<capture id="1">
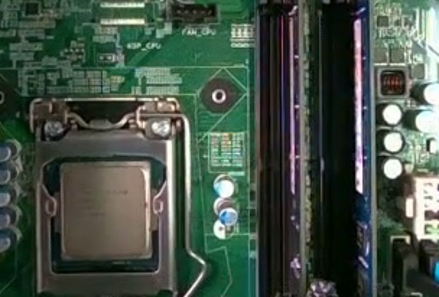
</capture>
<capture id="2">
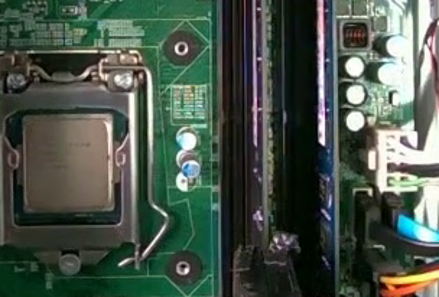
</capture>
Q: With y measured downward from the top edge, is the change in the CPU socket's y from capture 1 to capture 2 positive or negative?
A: negative
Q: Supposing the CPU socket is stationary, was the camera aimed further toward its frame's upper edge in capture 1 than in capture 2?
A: yes
